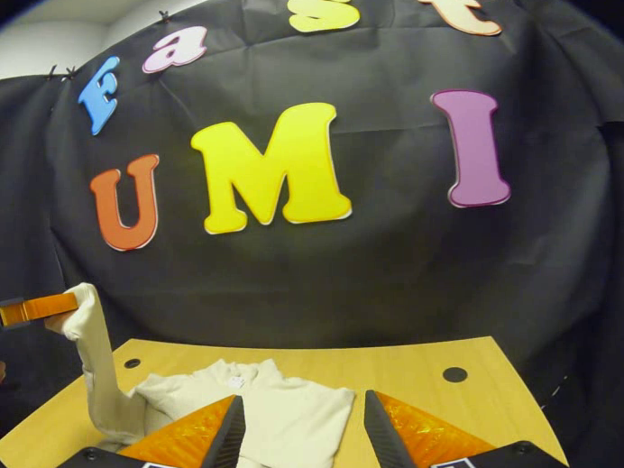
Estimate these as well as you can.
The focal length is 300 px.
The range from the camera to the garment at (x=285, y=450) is 33.4 cm.
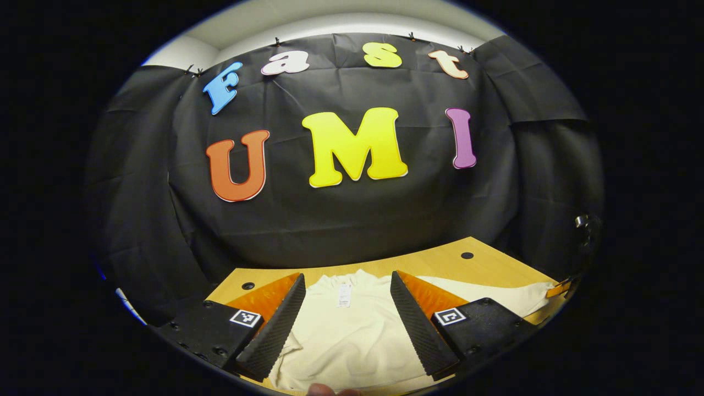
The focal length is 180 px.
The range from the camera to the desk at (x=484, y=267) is 40.7 cm.
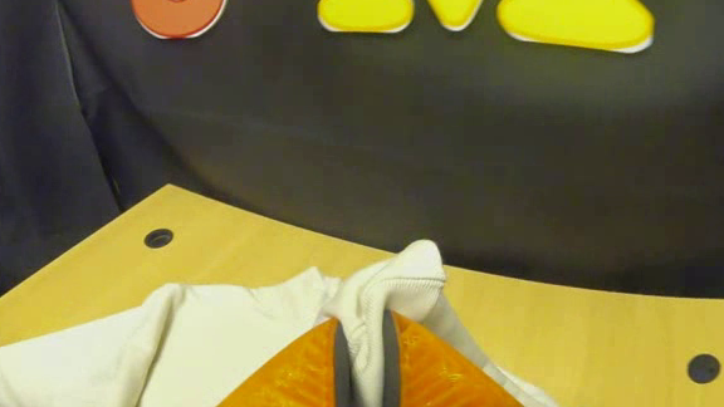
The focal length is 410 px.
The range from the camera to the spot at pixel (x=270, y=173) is 64.6 cm.
